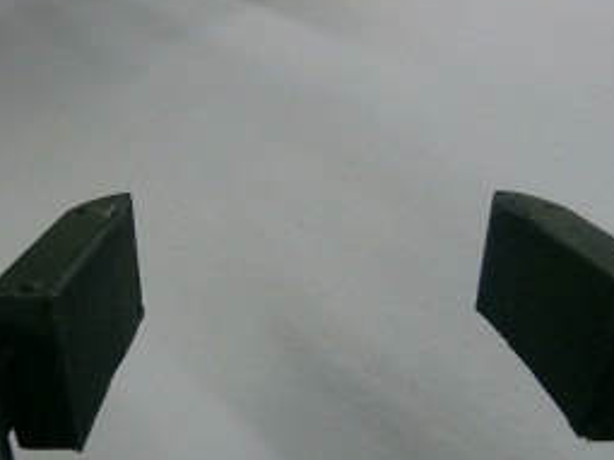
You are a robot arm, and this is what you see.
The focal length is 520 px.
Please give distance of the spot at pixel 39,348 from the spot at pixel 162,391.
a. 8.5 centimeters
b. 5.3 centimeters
a.
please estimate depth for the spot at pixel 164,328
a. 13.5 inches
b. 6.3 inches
b.
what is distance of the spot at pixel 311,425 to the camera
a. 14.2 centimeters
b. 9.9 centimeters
a.
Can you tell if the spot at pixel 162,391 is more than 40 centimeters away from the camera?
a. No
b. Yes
a.
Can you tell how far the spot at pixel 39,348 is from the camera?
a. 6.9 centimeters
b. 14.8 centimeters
a.
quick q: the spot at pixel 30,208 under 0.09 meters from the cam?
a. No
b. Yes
a.
